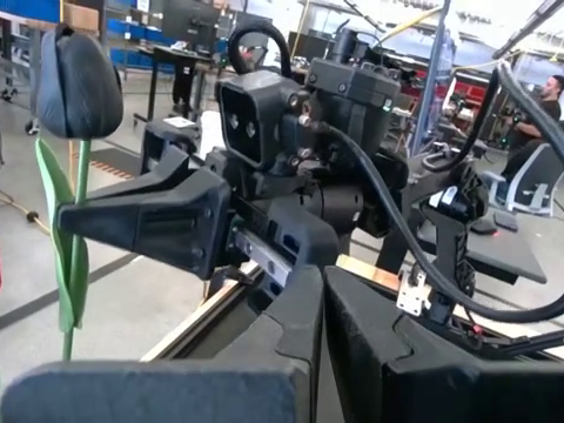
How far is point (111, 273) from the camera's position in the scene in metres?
2.040

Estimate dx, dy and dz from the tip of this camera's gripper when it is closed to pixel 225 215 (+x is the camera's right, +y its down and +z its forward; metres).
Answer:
(-0.043, -0.018, 0.097)

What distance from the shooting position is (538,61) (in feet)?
16.168

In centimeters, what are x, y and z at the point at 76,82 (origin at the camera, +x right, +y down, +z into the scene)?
(-8.3, -5.2, 15.5)

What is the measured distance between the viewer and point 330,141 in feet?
0.853

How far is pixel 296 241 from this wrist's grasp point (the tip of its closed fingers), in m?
0.074

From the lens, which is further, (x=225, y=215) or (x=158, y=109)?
(x=158, y=109)

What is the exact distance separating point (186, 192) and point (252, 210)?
37mm

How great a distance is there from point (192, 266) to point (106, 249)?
2.235 m

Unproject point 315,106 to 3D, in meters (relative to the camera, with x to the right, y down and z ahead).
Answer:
(0.021, -0.067, 0.243)

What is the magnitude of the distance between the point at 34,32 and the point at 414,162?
4.306 meters

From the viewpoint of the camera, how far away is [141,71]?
19.793 ft

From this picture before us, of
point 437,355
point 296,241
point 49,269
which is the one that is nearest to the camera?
point 437,355

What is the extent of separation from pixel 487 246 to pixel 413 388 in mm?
1223

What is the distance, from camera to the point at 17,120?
3.774m

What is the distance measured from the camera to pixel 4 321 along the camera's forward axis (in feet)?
5.228

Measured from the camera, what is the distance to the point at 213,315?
64.9 cm

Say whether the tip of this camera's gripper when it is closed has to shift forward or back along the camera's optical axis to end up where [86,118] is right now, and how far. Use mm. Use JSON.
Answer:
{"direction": "forward", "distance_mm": 50}

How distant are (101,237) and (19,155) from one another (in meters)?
3.580

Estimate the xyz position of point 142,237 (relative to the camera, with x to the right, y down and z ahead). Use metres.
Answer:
(-0.072, 0.014, 0.198)

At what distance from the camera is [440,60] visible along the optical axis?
3.266ft

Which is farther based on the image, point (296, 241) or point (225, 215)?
point (225, 215)

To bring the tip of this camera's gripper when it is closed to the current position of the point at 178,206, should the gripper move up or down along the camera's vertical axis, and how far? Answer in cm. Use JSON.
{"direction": "up", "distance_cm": 2.3}

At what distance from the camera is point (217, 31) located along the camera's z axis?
14.353 ft

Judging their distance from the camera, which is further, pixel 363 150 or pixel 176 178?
pixel 363 150

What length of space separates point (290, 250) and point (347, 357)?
10.8 cm

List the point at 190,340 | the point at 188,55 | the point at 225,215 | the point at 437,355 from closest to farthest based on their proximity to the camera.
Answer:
1. the point at 437,355
2. the point at 225,215
3. the point at 190,340
4. the point at 188,55
